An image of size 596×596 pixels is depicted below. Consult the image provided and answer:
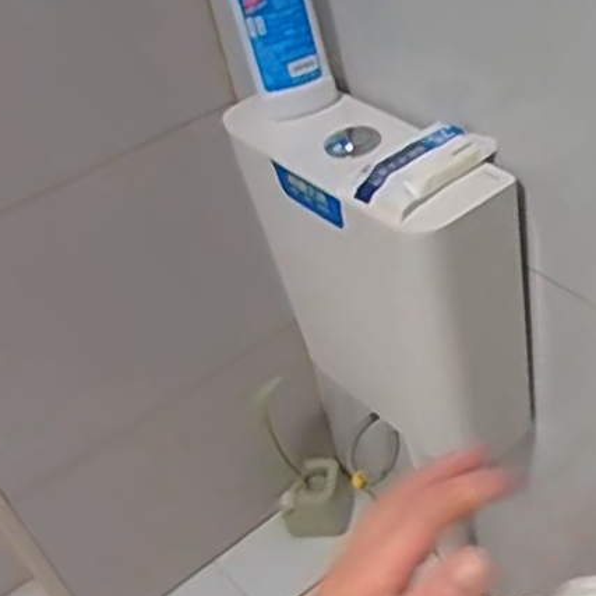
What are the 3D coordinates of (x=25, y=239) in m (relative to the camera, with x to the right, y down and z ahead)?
(-0.359, -0.076, 1.357)

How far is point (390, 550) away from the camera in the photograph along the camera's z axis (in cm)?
35.7

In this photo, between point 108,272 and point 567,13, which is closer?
point 567,13

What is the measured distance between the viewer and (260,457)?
1697 millimetres

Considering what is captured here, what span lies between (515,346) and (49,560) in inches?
42.84

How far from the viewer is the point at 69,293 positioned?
1469mm

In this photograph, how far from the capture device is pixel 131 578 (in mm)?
1747

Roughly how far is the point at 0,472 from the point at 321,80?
961mm

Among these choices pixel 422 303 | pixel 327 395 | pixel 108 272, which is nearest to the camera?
pixel 422 303

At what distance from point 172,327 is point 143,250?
0.169 metres

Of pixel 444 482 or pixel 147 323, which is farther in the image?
pixel 147 323

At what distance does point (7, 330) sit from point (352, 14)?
0.767 m

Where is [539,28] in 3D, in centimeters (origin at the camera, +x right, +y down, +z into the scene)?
(25.6, -28.5, 96.7)

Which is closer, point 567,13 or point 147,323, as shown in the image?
point 567,13

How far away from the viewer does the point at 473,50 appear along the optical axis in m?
0.990

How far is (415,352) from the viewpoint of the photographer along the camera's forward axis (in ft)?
3.248

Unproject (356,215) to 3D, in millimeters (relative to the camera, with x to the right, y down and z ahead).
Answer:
(59, -79, 900)

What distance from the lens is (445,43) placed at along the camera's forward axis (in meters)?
0.994

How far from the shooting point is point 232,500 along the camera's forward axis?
172.4 cm

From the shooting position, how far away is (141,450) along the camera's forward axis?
1.673 metres

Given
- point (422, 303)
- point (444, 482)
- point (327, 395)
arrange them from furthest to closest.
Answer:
1. point (327, 395)
2. point (422, 303)
3. point (444, 482)

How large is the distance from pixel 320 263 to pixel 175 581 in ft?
3.270

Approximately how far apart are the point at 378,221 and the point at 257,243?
670 mm
